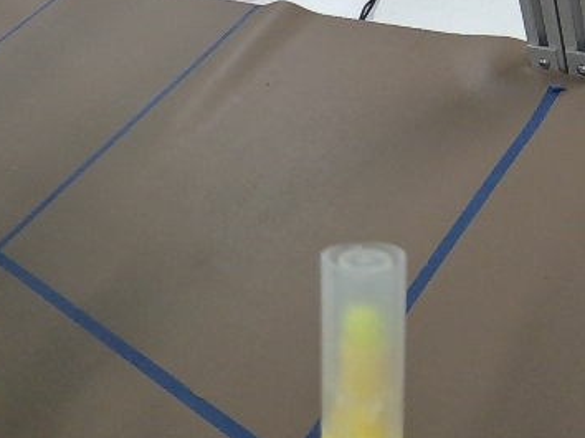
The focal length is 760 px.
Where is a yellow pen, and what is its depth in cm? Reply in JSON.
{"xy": [364, 276], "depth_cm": 13.5}
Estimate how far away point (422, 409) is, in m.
0.455
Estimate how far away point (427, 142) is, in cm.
62.1
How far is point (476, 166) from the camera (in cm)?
58.3
